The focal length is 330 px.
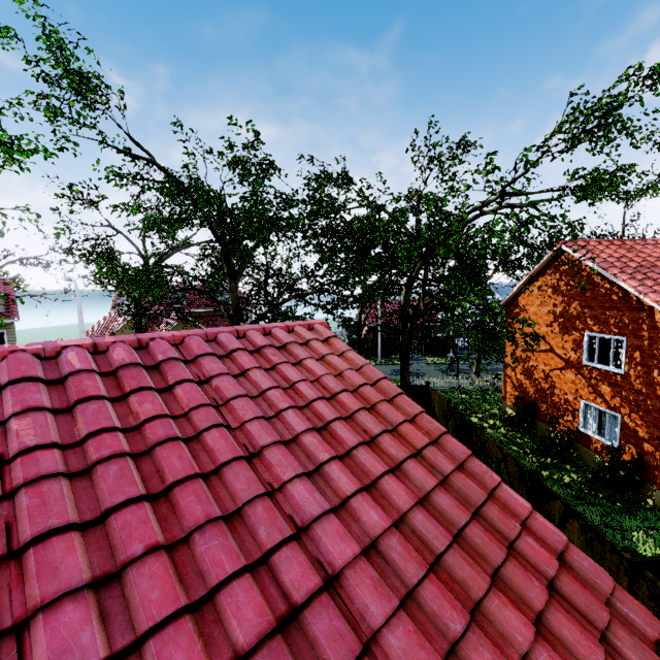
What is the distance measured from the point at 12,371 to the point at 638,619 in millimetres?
7480

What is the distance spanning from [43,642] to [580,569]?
5.36 metres

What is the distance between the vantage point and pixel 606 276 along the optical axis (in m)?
13.2

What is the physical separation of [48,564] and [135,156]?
48.7 ft

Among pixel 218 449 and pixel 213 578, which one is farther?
pixel 218 449

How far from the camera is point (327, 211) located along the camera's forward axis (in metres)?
19.7

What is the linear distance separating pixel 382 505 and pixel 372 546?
50 cm

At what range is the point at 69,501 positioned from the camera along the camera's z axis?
8.96 ft

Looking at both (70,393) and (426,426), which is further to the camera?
(426,426)

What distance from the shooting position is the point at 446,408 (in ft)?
53.2

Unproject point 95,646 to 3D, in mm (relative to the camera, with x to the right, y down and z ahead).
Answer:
(-1486, 2002, 2090)

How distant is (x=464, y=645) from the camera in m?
2.88

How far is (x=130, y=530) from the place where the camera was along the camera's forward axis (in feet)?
8.79

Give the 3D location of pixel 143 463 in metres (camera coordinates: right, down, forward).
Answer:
(-1.86, 1.33, 3.29)

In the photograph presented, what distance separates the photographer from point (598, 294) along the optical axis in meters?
13.7

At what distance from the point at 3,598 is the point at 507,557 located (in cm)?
458

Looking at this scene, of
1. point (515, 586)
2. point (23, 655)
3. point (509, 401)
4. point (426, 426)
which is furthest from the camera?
point (509, 401)

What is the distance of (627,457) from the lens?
1248 cm

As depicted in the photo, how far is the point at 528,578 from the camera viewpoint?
143 inches

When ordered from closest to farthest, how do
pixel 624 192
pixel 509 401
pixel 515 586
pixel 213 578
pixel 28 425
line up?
pixel 213 578 < pixel 28 425 < pixel 515 586 < pixel 624 192 < pixel 509 401

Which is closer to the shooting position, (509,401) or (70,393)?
(70,393)

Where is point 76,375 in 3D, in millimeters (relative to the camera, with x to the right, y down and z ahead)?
(-2934, 532, 3824)

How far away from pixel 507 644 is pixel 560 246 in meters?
16.8
